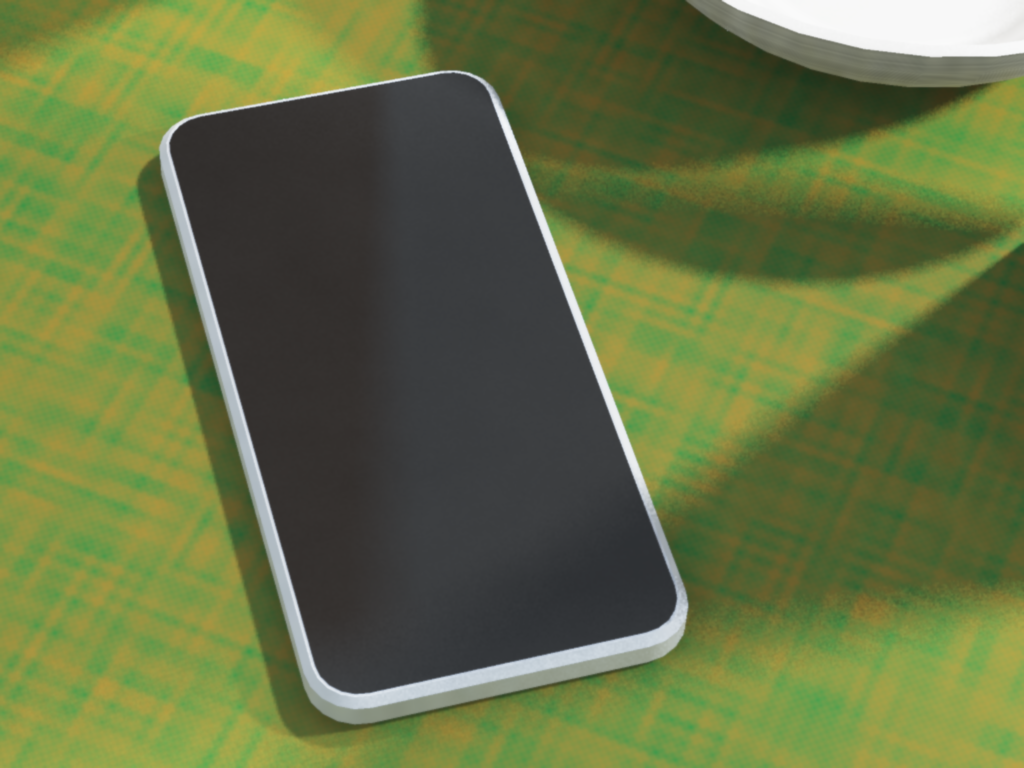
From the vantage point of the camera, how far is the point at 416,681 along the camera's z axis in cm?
52.3

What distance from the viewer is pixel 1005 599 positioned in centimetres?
54.8

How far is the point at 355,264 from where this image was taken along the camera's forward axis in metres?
0.582

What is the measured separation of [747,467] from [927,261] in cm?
6.5

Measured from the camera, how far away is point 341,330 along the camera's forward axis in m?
0.571

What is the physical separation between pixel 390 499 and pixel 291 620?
3.1 centimetres

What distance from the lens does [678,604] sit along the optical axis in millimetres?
535

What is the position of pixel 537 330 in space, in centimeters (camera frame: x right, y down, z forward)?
(0.5, -1.0, 57.3)

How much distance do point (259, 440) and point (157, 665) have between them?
4.8 centimetres

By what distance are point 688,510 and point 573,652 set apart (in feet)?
0.144

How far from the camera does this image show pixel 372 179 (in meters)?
0.596

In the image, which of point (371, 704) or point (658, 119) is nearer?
point (371, 704)

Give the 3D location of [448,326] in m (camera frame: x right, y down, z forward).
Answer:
(-0.012, -0.011, 0.573)

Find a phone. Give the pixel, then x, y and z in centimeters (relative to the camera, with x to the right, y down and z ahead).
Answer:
(416, 400), at (-1.8, 0.3, 56.2)

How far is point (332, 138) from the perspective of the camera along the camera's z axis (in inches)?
23.71

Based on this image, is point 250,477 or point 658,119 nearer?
point 250,477

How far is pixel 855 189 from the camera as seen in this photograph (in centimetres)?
60.9
